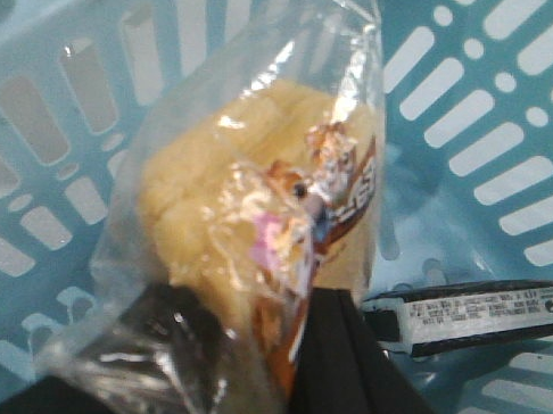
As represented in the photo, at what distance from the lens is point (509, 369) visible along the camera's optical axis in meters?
0.262

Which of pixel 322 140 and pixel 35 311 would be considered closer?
pixel 322 140

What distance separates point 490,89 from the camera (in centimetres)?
24.3

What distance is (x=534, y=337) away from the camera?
0.807 feet

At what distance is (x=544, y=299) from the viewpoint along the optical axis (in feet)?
0.814

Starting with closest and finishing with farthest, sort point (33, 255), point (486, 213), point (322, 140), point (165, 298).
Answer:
1. point (165, 298)
2. point (322, 140)
3. point (33, 255)
4. point (486, 213)

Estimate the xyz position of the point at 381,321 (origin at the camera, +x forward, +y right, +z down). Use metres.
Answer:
(0.252, 0.047, 0.051)

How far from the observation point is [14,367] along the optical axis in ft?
0.842

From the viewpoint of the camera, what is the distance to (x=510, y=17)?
21.6 cm

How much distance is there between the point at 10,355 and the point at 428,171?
0.230 m

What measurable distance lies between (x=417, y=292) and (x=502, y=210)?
70 mm

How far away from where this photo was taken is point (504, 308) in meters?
0.245

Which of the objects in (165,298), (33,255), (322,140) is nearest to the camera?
(165,298)

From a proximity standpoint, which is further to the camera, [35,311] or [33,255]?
[35,311]

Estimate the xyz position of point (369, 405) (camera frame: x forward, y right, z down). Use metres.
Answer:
(0.078, 0.013, 0.027)

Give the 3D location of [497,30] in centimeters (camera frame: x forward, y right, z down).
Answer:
(22.4, 8.6, -6.9)

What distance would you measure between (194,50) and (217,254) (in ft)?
0.391

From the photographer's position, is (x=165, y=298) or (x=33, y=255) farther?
(x=33, y=255)

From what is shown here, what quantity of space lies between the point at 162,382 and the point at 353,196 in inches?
2.50

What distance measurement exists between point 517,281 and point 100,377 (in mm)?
220

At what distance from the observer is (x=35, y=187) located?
19.4 cm

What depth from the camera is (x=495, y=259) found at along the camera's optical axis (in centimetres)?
29.9

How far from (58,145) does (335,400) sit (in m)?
0.140
